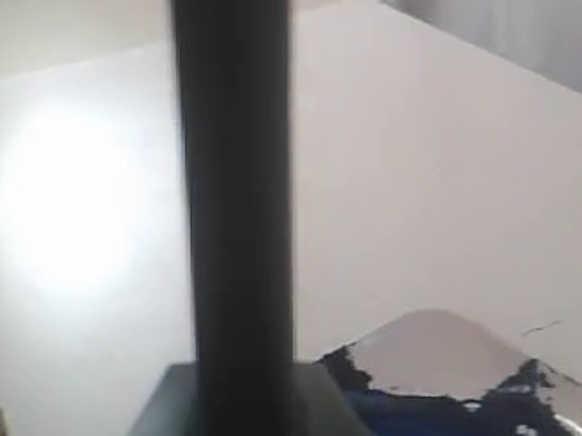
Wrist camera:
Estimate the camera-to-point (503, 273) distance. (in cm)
64.3
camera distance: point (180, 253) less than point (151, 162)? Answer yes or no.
yes
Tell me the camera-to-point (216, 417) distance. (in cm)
9.6
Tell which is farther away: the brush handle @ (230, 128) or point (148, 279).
point (148, 279)
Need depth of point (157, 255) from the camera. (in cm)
69.8
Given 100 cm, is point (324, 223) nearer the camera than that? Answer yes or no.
yes
